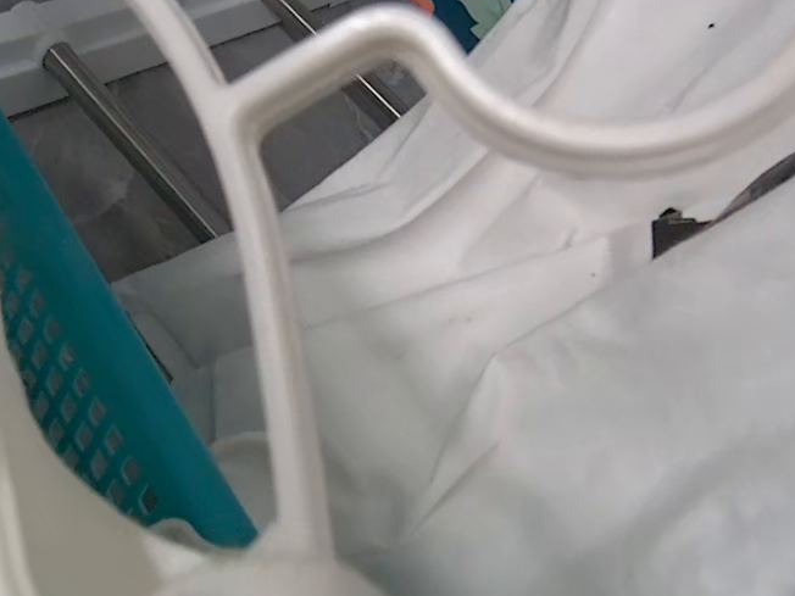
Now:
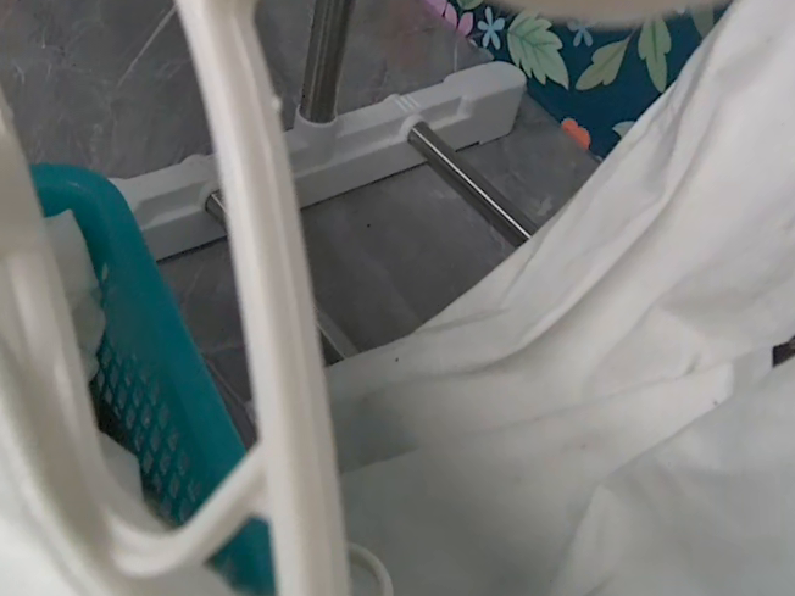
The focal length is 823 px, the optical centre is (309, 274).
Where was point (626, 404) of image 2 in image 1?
[506, 277]
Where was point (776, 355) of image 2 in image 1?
[660, 231]
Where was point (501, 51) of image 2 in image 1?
out of view
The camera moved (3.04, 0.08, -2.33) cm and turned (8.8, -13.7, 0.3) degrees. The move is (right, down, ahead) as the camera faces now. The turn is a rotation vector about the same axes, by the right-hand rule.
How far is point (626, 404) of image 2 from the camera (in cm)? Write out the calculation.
In image 1: (506, 277)
Lens distortion: small, but non-square pixels can throw off triangulation
Estimated depth: about 30.3 cm
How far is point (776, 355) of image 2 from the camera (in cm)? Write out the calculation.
In image 1: (660, 231)
Lens distortion: small
With the camera's turn undone = (660, 231) rotated by (-8.8, 13.7, -0.3) degrees = (927, 359)
Disparity in x = 927 - 776 = 151 px
Pixels from centre = 927 - 309 = 618 px
Depth = (focal length * move right - pixels from centre * move ahead) / disparity = (823 * 3.04 - 618 * (-2.33)) / 151 = (2501.92 - (-1439.94)) / 151 = 3941.86 / 151 = 26.1 cm
